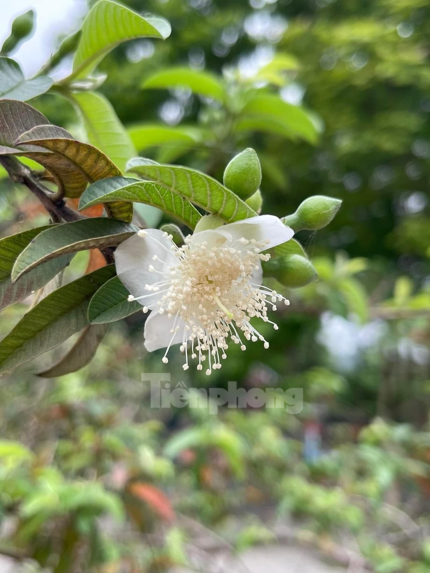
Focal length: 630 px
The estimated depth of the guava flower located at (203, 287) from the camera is 13 centimeters.
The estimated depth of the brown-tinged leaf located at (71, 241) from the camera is 11 centimeters.
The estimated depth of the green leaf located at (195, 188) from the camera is 11 centimeters.
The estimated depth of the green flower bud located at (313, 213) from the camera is 13 centimeters.
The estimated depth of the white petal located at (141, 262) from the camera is 12 centimeters.
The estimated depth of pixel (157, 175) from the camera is 11 centimeters.
